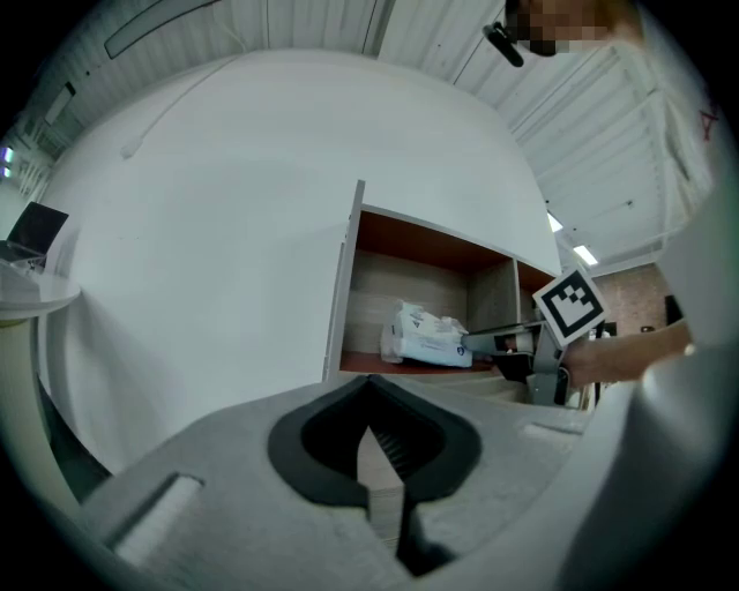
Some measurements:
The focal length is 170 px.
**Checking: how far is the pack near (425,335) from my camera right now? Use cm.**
23.0 cm

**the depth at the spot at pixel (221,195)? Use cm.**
29.9 cm

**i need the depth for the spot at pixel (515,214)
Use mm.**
530 mm

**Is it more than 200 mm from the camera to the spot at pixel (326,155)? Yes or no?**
yes

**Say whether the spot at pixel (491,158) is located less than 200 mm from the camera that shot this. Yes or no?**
no

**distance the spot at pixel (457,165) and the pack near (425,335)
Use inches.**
24.1 in

